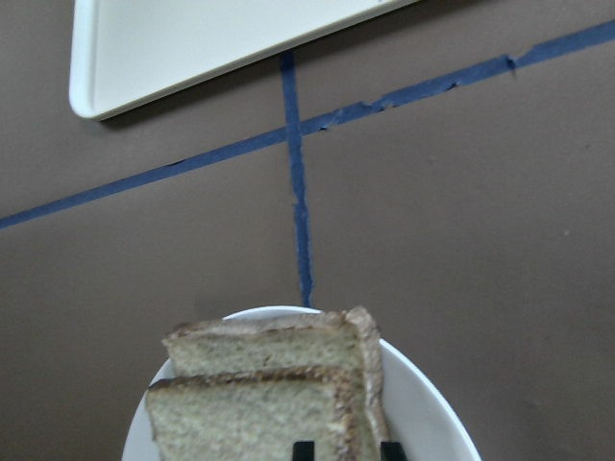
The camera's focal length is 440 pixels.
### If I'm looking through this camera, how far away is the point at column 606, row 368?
approx. 19.3 cm

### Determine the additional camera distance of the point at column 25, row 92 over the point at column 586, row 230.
approx. 24.0 cm

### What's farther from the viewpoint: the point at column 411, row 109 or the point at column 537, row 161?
the point at column 411, row 109

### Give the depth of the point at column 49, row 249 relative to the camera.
approx. 38.3 cm

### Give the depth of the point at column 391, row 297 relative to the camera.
approx. 24.1 cm

